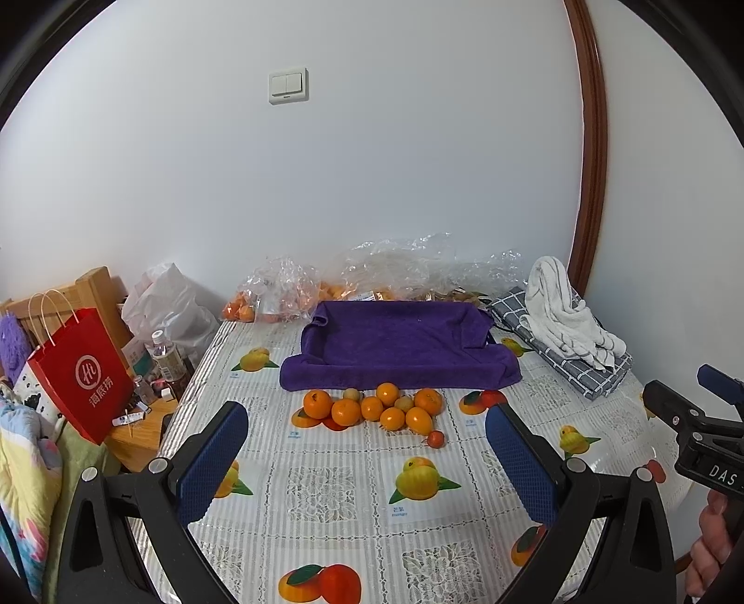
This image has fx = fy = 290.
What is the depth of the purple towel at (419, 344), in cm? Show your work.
True size ≈ 34.4 cm
Edge pixels: (301, 346), (501, 344)
Size in pixels = √((501 - 301)² + (346 - 344)²) = 200 px
Depth = focal length × true size / size in pixels = 290 × 34.4 / 200 = 49.9 cm
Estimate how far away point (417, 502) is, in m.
0.272
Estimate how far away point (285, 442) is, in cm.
34.5
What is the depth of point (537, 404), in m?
0.386
